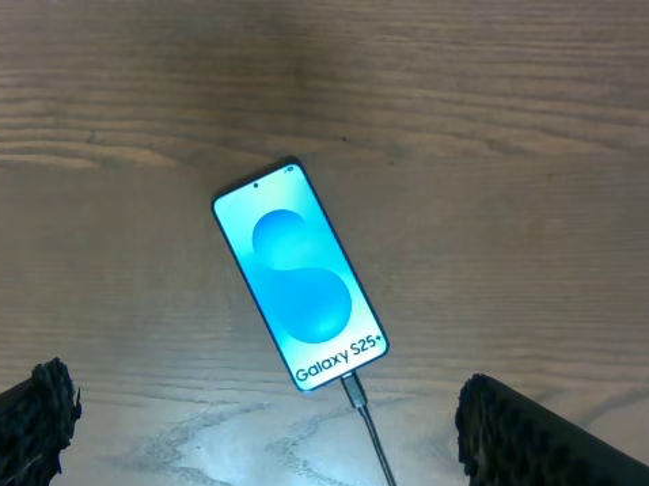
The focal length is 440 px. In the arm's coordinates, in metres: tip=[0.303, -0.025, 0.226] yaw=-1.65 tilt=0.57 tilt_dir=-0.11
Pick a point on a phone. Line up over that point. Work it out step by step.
Phone: pixel (315, 310)
Where the gripper would land: (258, 325)
Gap right in the image ≈ 0.042 m
Gap up in the image ≈ 0.011 m
Image right, in the arm's axes = (cos(yaw), sin(yaw)) = (cos(-1.65), sin(-1.65)) = (-0.079, -0.997)
Image up, in the arm's axes = (-sin(yaw), cos(yaw)) = (0.997, -0.079)
Move = gap right · image right + gap up · image up = 0.042 · (-0.079, -0.997) + 0.011 · (0.997, -0.079) = (0.008, -0.043) m
Goal = tip + move = (0.303, -0.025) + (0.008, -0.043) = (0.311, -0.068) m
Length of the move = √(0.008² + (-0.043)²) = 0.044 m
Already lined up (within 0.02 m)? 0.044 ≥ 0.02, so no
